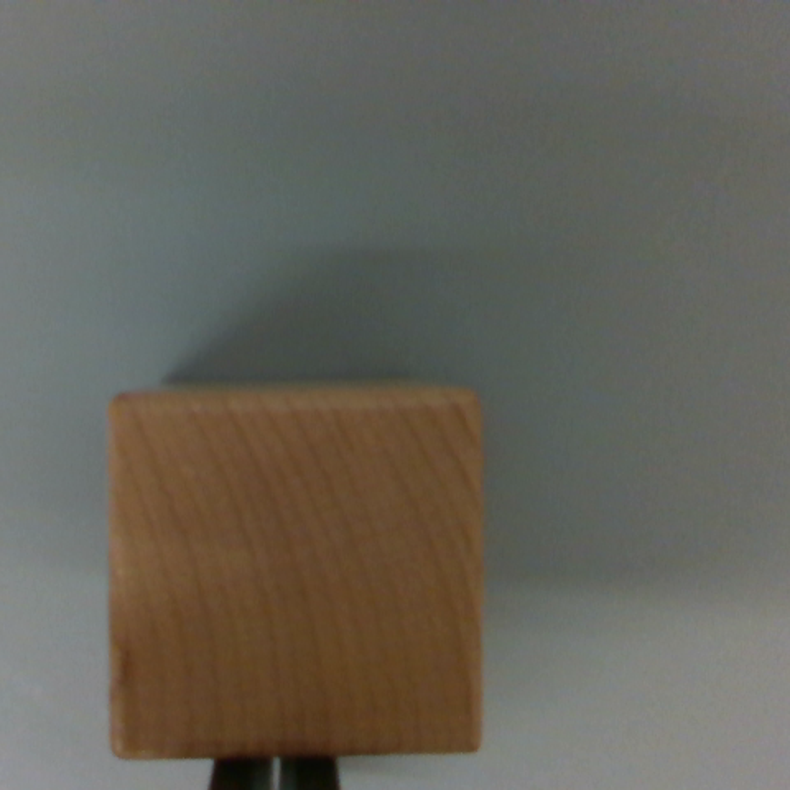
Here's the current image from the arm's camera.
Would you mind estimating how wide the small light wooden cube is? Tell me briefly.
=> 43 millimeters or so.
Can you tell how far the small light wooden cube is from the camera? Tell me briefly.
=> Depth: 115 millimeters.
